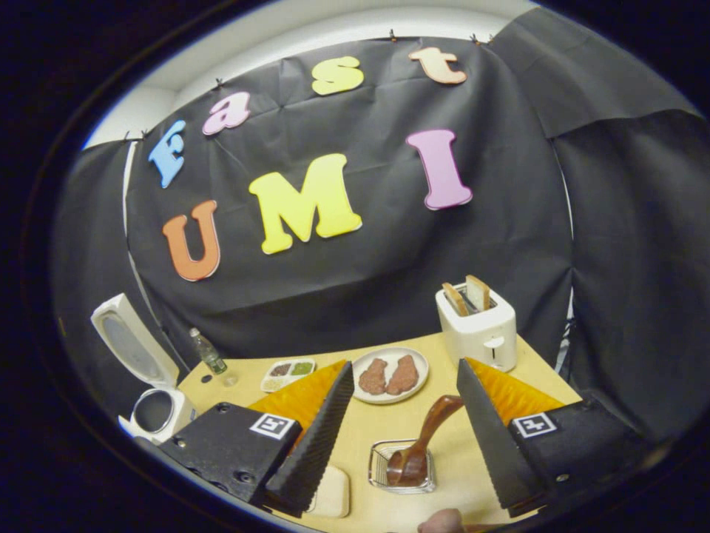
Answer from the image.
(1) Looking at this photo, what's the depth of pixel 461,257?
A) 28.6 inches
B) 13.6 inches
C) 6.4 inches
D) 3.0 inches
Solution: A
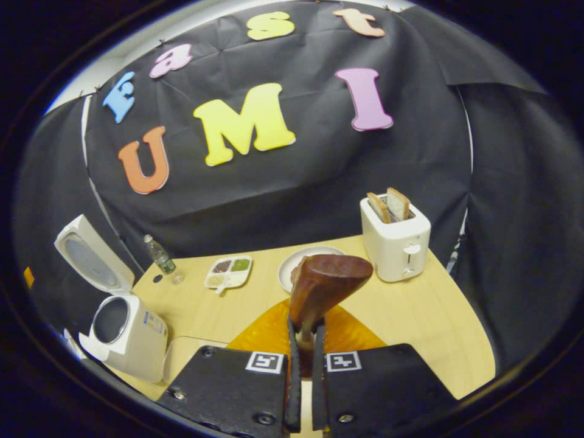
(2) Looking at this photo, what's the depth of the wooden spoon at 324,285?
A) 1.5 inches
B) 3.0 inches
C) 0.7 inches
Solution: B
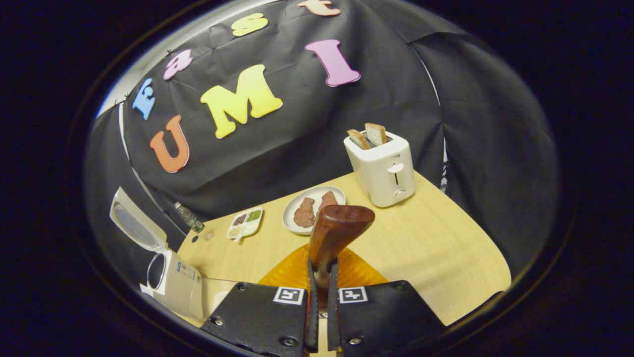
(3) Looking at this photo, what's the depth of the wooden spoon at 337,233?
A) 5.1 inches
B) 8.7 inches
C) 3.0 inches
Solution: C
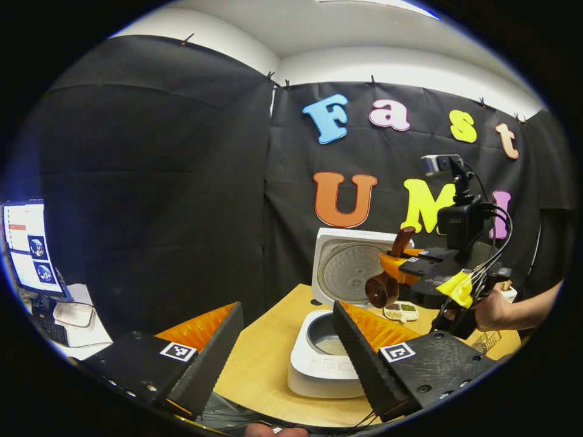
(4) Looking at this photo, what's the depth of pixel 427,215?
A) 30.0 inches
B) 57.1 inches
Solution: A
